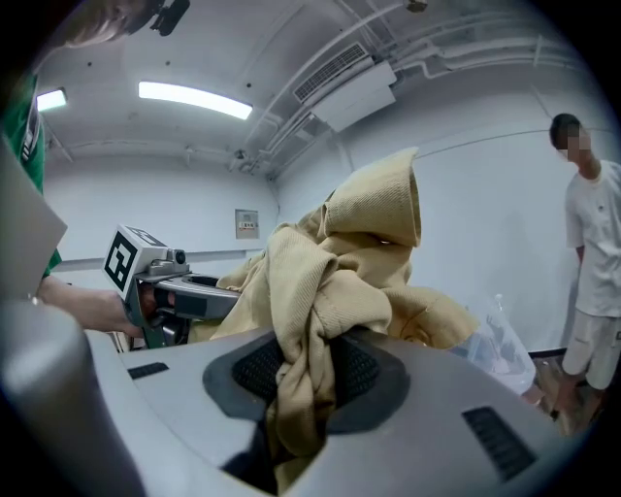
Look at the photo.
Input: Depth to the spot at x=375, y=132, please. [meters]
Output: 1.459 meters from the camera.
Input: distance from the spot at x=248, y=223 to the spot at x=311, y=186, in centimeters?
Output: Best guess: 133.3 centimeters.
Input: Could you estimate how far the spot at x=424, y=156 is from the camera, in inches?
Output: The spot at x=424, y=156 sits about 44.5 inches away.
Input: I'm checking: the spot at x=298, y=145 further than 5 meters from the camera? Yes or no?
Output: no
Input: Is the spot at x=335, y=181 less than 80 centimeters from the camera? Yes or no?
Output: no
